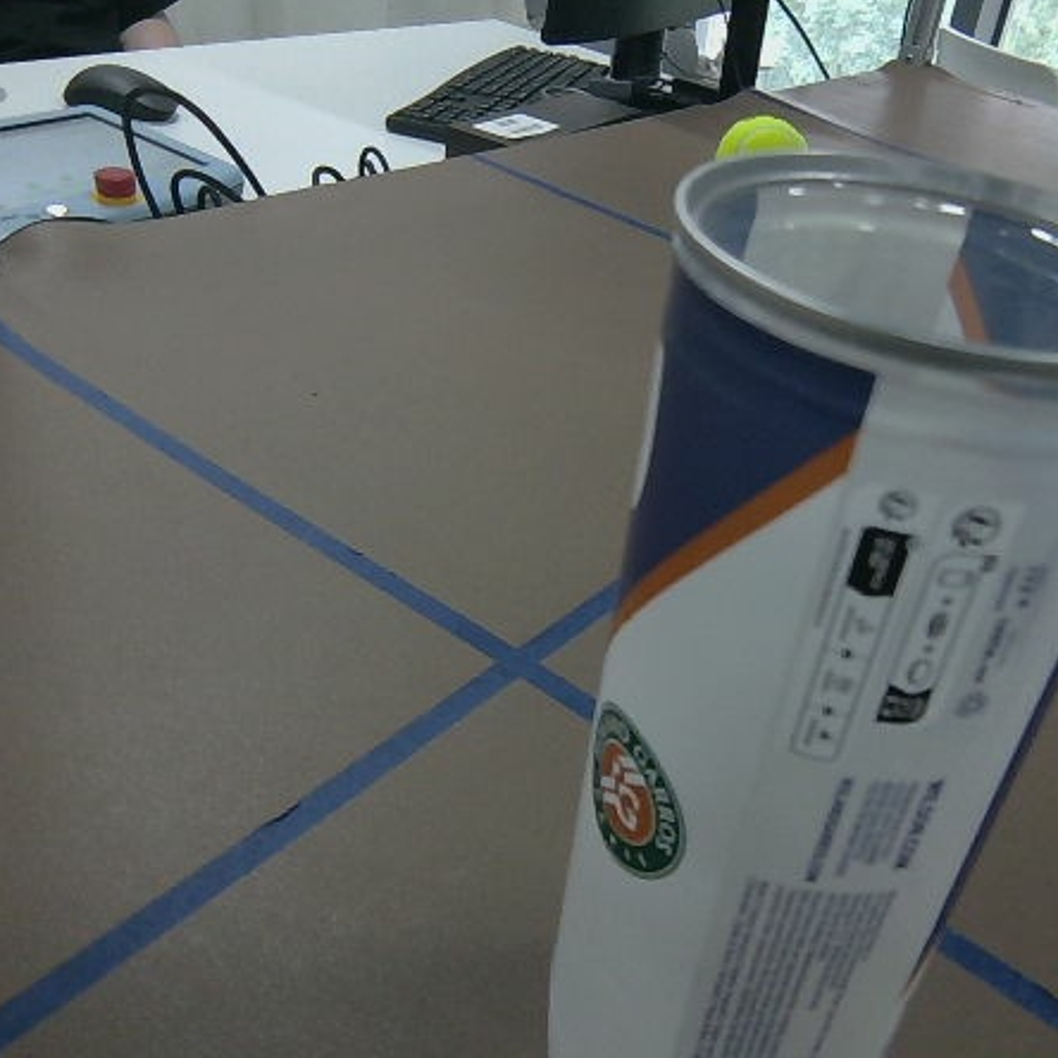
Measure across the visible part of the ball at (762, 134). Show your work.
Real size ≈ 5.5 cm
Edges: (724, 138), (799, 131)
Size in the image = √((799 - 724)² + (138 - 131)²) = 75 px
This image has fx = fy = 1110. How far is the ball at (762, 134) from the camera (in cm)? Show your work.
Depth = focal length × real size / size in the image = 1110 × 5.5 / 75 = 81.4 cm
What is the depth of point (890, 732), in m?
0.15
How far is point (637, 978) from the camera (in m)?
0.20
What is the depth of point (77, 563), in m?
0.39
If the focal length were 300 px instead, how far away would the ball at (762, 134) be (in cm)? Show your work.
Depth = focal length × real size / size in the image = 300 × 5.5 / 75 = 22.0 cm
